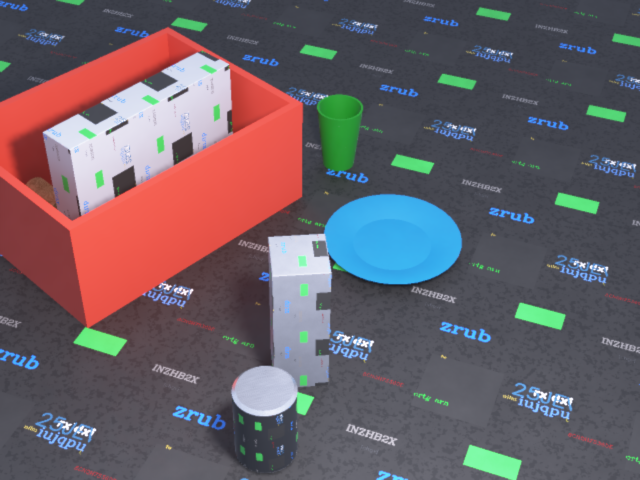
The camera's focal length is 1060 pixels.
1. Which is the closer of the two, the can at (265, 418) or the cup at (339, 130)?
can
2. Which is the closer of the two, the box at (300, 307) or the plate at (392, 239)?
box
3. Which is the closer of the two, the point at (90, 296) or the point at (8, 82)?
point at (90, 296)
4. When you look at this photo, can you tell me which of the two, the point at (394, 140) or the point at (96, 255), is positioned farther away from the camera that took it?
point at (394, 140)
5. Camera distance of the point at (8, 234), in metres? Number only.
1.46
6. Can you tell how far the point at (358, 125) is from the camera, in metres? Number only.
1.63
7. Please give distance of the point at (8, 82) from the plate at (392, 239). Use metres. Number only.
0.77
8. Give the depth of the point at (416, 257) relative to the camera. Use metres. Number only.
1.52
